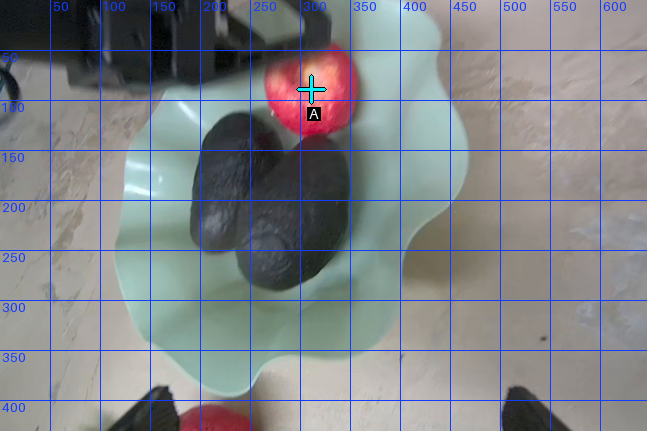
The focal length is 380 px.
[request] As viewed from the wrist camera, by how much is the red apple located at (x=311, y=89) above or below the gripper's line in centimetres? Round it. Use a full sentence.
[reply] In the end effector's frame, the red apple located at (x=311, y=89)'s up/down displacement from the approach line is 4 centimetres up.
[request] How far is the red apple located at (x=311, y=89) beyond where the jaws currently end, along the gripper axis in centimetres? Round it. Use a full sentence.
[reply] In the gripper's forward direction, the gap from the tips to the red apple located at (x=311, y=89) measures 16 centimetres.
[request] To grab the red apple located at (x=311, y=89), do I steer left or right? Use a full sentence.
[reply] Relative to the gripper, the red apple located at (x=311, y=89) is on the left.
